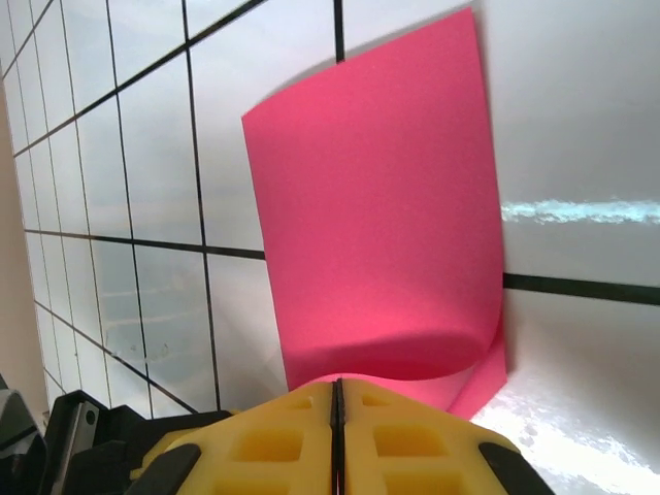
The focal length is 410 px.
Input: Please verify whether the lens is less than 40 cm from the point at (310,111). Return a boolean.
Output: True
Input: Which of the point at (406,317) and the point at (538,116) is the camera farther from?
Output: The point at (406,317) is farther.
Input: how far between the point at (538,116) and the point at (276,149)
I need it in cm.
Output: Roughly 9.5 cm.
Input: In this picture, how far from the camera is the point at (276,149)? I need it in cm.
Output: Somewhere near 15.8 cm.
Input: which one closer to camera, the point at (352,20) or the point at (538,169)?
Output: The point at (538,169), I think.
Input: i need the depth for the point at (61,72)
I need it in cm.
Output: Estimated at 34.8 cm.
